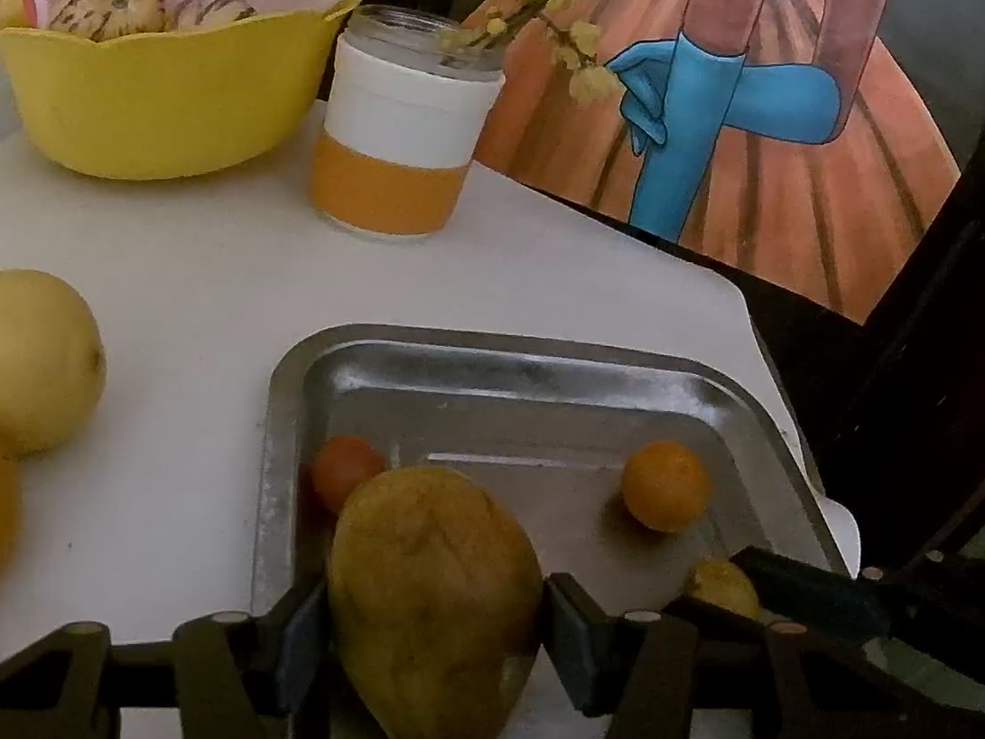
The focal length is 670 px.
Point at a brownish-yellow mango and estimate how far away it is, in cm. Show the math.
Pixel: (430, 567)
Edges: (331, 613), (536, 613)
Apparent size = 536 - 331 = 205 px
Physical size ≈ 4.2 cm
Depth = focal length * physical size / apparent size = 670 * 4.2 / 205 = 13.7 cm
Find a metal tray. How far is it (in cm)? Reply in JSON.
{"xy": [520, 377], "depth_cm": 26.1}
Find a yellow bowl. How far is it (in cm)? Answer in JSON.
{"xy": [158, 105], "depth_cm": 25.1}
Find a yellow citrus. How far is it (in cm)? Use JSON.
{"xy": [9, 360], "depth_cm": 15.2}
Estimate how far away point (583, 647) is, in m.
0.110
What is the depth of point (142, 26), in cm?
22.4
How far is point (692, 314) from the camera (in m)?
0.372
